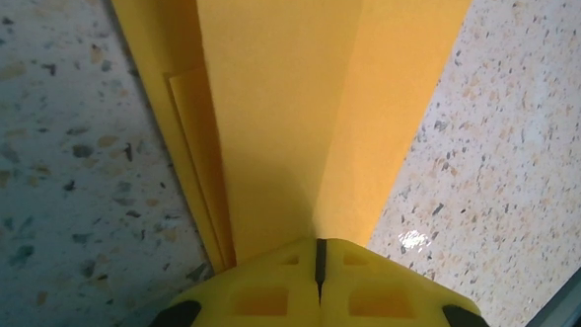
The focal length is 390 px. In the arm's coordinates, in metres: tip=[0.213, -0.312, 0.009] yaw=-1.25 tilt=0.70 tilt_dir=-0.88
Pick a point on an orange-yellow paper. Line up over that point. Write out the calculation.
Orange-yellow paper: pixel (323, 15)
Spot straight below the gripper: (314, 255)
Offset right in the picture: about 0.003 m
Offset up in the picture: about 0.057 m
Picture right, in the arm's axes = (cos(yaw), sin(yaw)) = (cos(-1.25), sin(-1.25)) = (0.315, -0.949)
Picture up, in the arm's axes = (-sin(yaw), cos(yaw)) = (0.949, 0.315)
Move = offset right * picture right + offset up * picture up = 0.003 * (0.315, -0.949) + 0.057 * (0.949, 0.315) = (0.055, 0.015) m
Target = tip + move = (0.213, -0.312) + (0.055, 0.015) = (0.268, -0.297) m
Length of the move = sqrt(0.055^2 + 0.015^2) = 0.057 m
Lined up before the move (within 0.02 m)? 0.057 >= 0.02, so no
